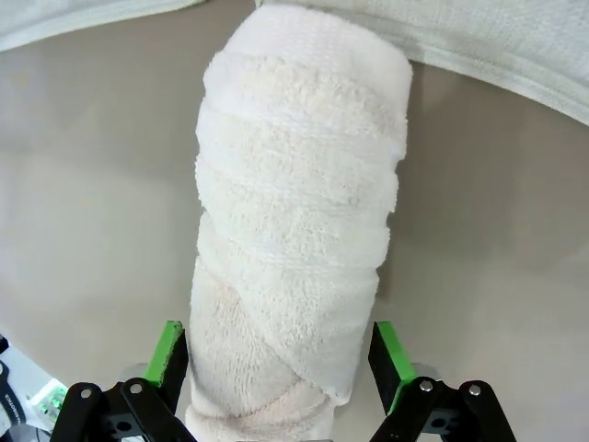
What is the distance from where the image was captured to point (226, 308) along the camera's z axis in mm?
99

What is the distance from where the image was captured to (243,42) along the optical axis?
93mm

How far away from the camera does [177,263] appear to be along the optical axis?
189 millimetres

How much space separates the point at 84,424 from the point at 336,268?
3.29 inches

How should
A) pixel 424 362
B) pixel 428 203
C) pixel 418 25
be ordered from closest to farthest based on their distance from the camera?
1. pixel 418 25
2. pixel 428 203
3. pixel 424 362

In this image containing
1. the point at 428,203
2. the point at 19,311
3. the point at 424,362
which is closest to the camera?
the point at 428,203

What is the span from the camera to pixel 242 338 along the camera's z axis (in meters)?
0.10

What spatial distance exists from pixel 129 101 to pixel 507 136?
199 millimetres

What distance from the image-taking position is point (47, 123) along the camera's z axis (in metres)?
0.19

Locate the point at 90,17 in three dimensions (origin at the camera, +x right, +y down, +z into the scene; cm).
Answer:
(-13.4, -13.8, 15.9)

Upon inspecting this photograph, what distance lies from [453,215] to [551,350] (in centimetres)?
11.0

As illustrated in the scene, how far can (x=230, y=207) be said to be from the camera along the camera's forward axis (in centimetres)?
9.3

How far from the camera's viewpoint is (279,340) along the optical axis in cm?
9.2

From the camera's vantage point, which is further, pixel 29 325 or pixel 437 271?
pixel 29 325

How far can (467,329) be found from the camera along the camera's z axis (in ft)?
0.51

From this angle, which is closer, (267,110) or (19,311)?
(267,110)

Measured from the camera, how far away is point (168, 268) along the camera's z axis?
191 mm

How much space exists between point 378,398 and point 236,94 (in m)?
0.18

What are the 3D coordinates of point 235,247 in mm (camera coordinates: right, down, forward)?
(-17, 6, 95)

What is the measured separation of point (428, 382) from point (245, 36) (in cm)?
12.1

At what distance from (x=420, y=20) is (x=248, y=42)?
7.6 centimetres

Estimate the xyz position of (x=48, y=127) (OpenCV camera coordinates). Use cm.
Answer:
(-18.1, -7.3, 19.1)

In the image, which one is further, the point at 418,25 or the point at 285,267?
the point at 418,25
